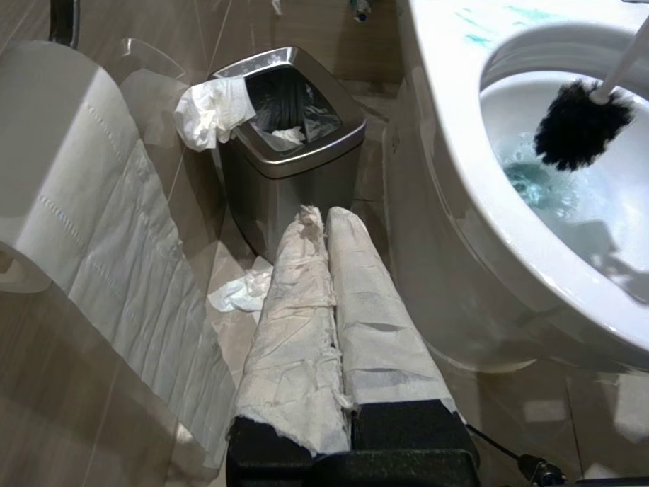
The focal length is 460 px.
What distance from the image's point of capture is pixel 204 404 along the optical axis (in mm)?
469

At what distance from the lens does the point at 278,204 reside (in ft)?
2.22

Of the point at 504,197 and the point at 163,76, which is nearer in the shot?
the point at 504,197

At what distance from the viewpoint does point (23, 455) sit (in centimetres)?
31.3

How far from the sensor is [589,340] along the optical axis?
1.314 ft

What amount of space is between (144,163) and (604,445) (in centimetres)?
82.7

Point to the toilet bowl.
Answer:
[463, 175]

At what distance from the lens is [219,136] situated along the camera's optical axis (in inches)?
25.46

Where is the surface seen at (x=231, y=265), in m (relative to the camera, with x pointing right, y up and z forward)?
(-0.179, -0.041, 0.859)

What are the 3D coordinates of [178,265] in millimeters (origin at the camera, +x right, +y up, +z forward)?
(-110, -16, 335)

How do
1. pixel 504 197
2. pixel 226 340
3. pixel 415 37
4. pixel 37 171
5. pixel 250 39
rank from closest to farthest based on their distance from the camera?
pixel 37 171
pixel 504 197
pixel 415 37
pixel 226 340
pixel 250 39

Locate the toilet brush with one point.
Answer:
[584, 126]

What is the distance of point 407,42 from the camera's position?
0.60 m

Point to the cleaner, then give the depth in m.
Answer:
(533,185), 0.715 m

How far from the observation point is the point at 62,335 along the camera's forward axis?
13.70 inches

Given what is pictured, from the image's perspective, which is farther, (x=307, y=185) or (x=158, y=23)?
(x=307, y=185)

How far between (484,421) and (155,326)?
2.090 ft

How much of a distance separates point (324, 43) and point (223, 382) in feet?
2.77

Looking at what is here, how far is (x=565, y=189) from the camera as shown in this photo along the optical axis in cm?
67.9

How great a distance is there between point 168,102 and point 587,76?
0.55 m
